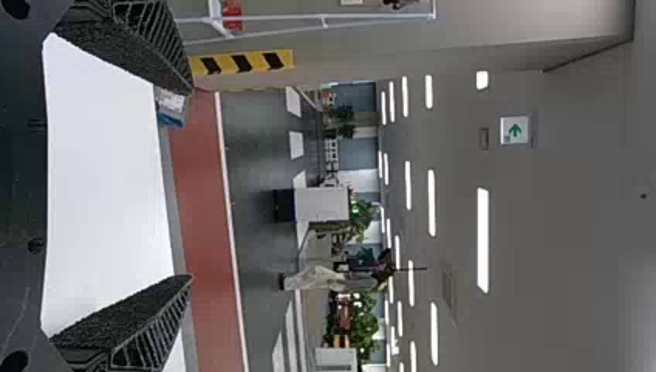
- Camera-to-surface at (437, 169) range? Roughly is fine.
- Somewhere near 6.1 metres.
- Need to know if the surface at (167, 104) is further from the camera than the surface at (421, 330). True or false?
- False.
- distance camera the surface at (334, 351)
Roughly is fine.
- It's about 7.3 metres away.
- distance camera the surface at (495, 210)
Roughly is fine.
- Roughly 3.7 metres.
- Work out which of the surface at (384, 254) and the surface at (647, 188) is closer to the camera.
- The surface at (647, 188) is closer.
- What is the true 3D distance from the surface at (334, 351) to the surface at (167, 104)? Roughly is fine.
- I'd say 6.9 metres.
